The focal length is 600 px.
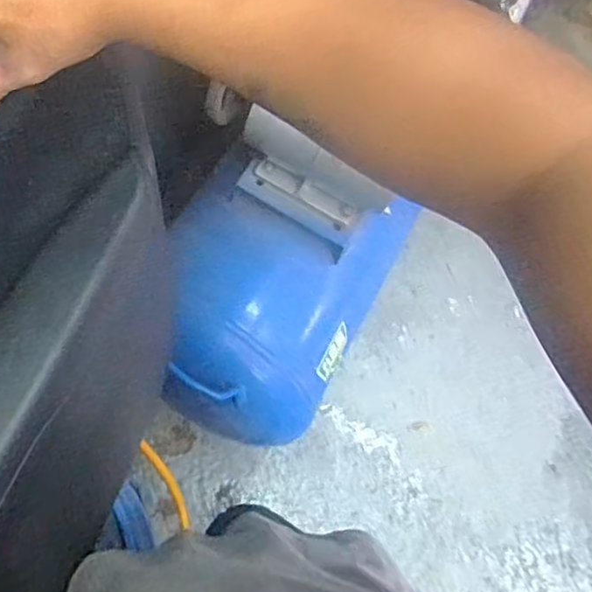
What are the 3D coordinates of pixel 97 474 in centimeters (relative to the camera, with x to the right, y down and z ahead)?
(-25.2, 21.7, 77.6)

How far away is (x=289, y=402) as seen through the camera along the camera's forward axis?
3.366 ft

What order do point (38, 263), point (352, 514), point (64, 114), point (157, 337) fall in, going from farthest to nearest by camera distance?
1. point (352, 514)
2. point (157, 337)
3. point (38, 263)
4. point (64, 114)

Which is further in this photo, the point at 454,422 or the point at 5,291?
the point at 454,422

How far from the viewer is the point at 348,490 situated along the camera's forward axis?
1449 mm

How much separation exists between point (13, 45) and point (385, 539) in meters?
1.356

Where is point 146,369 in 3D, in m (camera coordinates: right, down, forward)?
(-0.215, 0.099, 0.861)

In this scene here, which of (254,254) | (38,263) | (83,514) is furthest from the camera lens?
(254,254)

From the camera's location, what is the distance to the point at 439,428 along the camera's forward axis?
153.1 cm

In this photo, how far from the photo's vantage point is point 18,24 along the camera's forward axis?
281 mm

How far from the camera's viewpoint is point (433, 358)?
1.572 m

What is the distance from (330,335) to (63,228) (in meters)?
0.642

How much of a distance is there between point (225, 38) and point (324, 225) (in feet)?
2.448

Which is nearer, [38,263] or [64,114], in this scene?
[64,114]

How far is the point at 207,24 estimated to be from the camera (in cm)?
27.5

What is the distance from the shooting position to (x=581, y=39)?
2.221 meters

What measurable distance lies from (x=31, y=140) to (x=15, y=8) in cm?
16.0

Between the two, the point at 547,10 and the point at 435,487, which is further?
the point at 547,10

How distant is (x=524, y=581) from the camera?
1.448m

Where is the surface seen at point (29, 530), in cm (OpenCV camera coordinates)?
(-29.0, 24.8, 66.6)

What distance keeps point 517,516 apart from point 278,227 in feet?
2.798

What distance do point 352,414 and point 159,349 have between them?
0.751 meters

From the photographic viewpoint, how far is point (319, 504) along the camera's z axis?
1.423m
